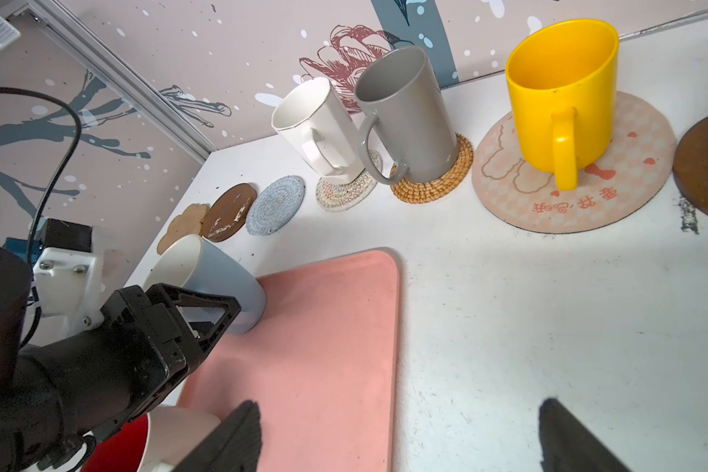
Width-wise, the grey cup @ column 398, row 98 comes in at 9.1 cm.
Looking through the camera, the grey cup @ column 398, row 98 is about 29.5 cm away.
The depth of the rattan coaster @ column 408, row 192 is 38.8 cm.
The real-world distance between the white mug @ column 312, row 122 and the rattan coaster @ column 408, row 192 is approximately 13.1 cm.
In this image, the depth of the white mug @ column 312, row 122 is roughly 35.5 cm.
